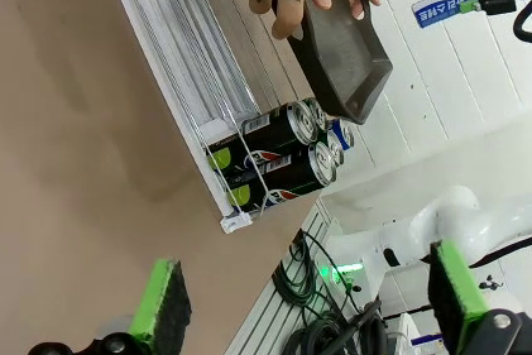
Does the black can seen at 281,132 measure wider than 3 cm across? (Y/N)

Y

